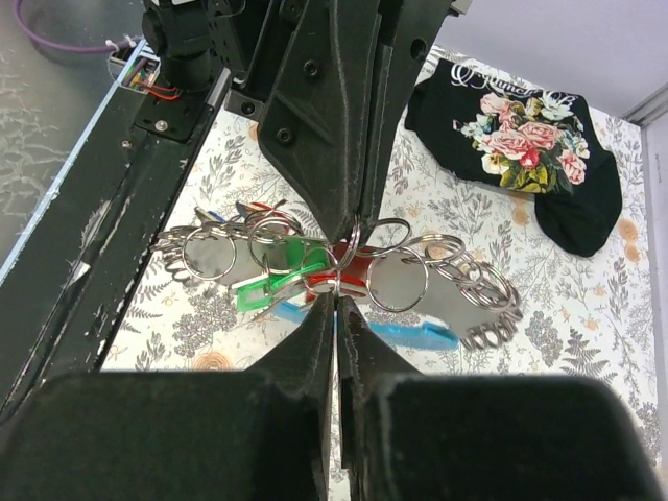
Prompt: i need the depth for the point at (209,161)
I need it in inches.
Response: 20.9 inches

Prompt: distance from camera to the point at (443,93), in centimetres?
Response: 63.4 centimetres

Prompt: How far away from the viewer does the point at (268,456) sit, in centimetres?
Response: 4.0 centimetres

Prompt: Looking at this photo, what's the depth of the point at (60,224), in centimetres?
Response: 45.7 centimetres

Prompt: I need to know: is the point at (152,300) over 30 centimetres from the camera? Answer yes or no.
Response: yes

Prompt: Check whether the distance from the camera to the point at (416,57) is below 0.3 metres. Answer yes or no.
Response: yes

